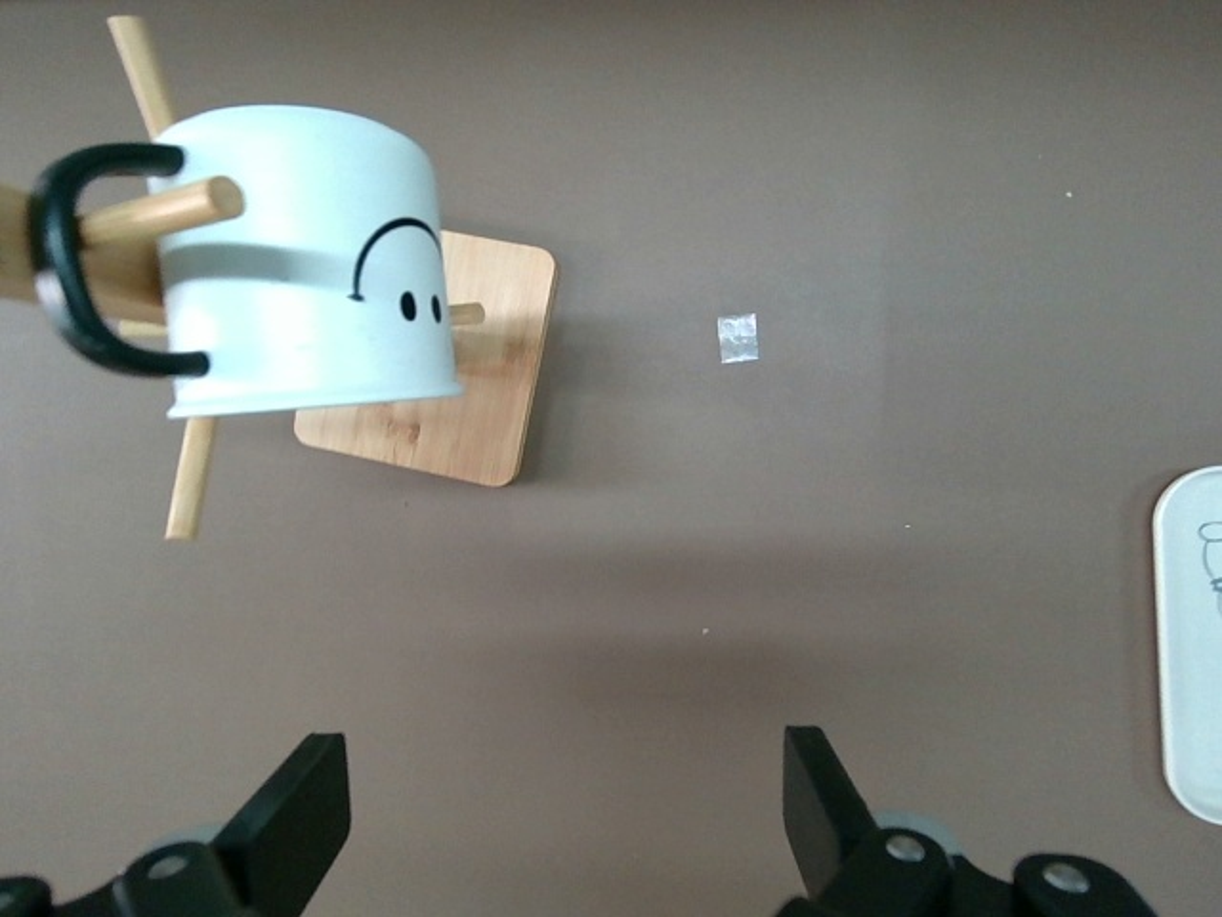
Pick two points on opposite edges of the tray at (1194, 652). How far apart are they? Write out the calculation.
Physical span: about 20.6 cm
Edges: (1186, 474), (1186, 809)
Apparent span = 809 - 474 = 335 px
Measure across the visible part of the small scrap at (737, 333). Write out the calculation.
Physical span: about 3.0 cm
Edges: (736, 316), (740, 362)
Apparent span = sqrt((740 - 736)^2 + (362 - 316)^2) = 46 px
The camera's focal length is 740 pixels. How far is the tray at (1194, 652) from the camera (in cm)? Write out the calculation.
Distance = focal length * physical span / apparent span = 740 * 20.6 / 335 = 45.5 cm
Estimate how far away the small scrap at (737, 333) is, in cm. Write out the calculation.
Distance = focal length * physical span / apparent span = 740 * 3.0 / 46 = 48.3 cm
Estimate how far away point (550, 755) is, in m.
0.510
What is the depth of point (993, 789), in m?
0.472
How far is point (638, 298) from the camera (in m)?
0.485
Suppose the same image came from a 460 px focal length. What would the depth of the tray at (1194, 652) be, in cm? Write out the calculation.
Distance = focal length * physical span / apparent span = 460 * 20.6 / 335 = 28.3 cm
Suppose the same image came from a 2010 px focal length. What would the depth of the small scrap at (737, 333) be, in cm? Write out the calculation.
Distance = focal length * physical span / apparent span = 2010 * 3.0 / 46 = 131.1 cm
